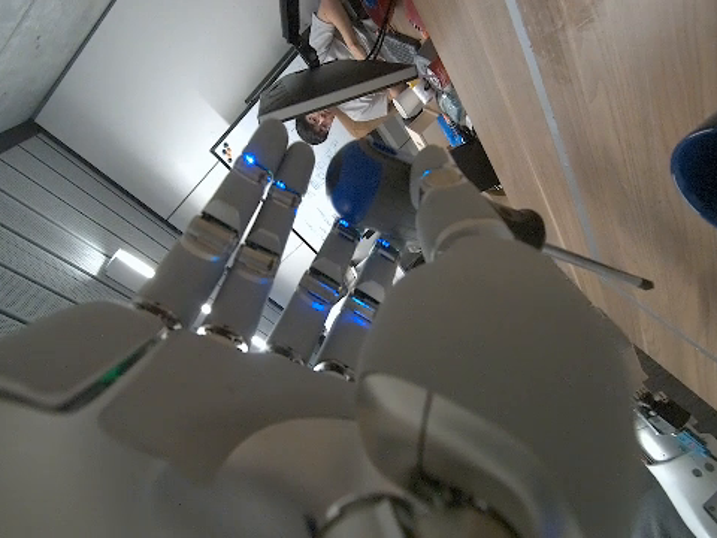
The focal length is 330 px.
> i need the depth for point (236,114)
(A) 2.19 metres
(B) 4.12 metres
A
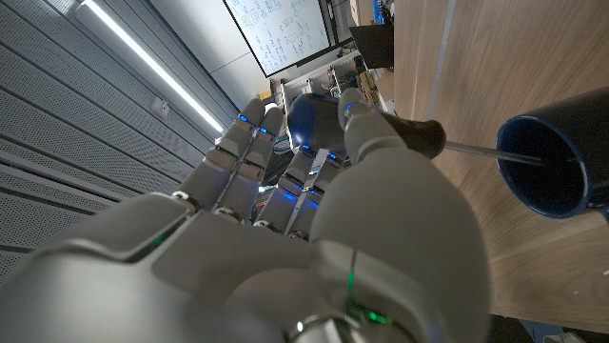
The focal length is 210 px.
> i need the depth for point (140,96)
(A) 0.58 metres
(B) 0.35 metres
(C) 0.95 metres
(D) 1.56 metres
D
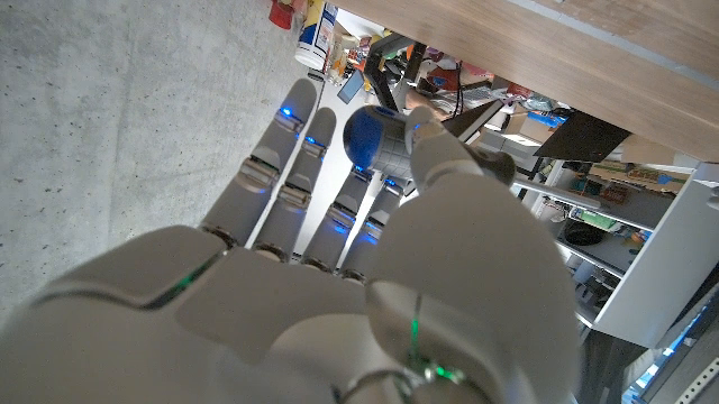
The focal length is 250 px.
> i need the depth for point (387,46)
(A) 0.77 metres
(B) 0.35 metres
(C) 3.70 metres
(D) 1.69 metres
A
